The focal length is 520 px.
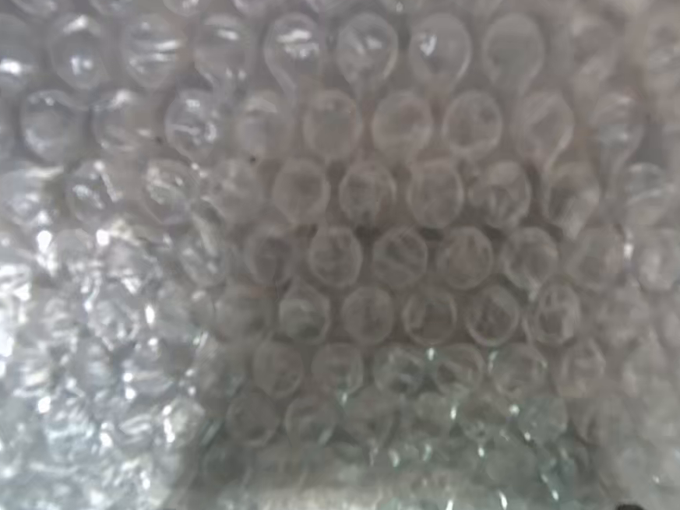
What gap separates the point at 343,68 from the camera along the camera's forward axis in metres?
0.09

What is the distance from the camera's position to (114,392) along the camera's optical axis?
0.342 ft

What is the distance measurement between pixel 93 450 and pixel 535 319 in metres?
0.09

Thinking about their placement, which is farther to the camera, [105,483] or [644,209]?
[105,483]

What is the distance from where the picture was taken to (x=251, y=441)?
0.341 ft

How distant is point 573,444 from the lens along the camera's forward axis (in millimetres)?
98

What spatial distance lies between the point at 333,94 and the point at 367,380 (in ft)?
0.16

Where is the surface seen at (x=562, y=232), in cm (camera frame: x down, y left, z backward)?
(-0.4, -4.0, -9.0)

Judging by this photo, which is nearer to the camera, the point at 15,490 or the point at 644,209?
the point at 644,209

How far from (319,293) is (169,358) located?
0.100 ft

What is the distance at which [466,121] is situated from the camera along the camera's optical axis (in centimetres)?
8.8

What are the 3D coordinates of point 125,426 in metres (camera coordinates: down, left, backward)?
(0.030, 0.040, -0.106)

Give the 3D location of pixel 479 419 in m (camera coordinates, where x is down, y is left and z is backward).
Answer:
(0.029, -0.027, -0.099)

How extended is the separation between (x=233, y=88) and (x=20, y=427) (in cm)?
7.3

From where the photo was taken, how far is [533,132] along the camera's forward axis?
0.285 ft

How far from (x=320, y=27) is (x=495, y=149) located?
35 mm

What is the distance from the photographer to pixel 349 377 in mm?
99

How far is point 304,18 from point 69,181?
0.159ft

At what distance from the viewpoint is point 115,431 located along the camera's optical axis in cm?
10.6

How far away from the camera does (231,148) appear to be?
0.09 meters

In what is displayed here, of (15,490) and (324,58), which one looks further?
(15,490)
